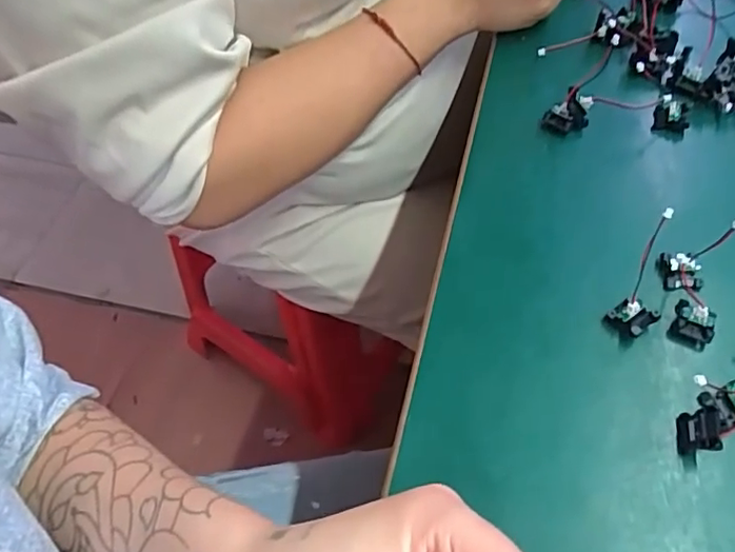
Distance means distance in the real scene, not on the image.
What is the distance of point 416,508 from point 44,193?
1602mm

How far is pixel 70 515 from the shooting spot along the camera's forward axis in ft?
1.030

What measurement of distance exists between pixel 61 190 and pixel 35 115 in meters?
1.307

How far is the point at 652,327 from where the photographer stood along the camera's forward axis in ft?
1.034

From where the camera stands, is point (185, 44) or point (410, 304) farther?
point (410, 304)

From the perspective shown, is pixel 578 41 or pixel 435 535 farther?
pixel 578 41

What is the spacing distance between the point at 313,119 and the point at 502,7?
158 mm

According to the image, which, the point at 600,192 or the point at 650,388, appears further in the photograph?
the point at 600,192

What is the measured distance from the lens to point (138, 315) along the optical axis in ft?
4.134

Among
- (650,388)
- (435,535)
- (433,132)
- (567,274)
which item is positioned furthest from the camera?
(433,132)

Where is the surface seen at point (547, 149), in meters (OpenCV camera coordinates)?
(0.121, -0.085, 0.399)

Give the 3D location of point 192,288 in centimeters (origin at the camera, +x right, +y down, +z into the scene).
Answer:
(-29.7, 2.1, 109.0)

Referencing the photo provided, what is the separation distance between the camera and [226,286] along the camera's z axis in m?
1.224

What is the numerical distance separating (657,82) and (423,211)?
0.730 feet

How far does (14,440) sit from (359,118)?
0.281 meters

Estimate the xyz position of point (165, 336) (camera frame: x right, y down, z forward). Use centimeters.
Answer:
(-38.8, 11.9, 124.1)

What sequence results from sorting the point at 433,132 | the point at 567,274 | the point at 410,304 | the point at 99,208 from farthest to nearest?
the point at 99,208, the point at 410,304, the point at 433,132, the point at 567,274

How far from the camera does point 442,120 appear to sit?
521 millimetres

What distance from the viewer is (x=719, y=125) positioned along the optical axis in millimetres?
405

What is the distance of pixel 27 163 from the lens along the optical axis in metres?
1.581

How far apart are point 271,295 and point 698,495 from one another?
0.991 m

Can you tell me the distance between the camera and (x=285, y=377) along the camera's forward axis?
37.76 inches

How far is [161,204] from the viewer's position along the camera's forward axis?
0.420 meters
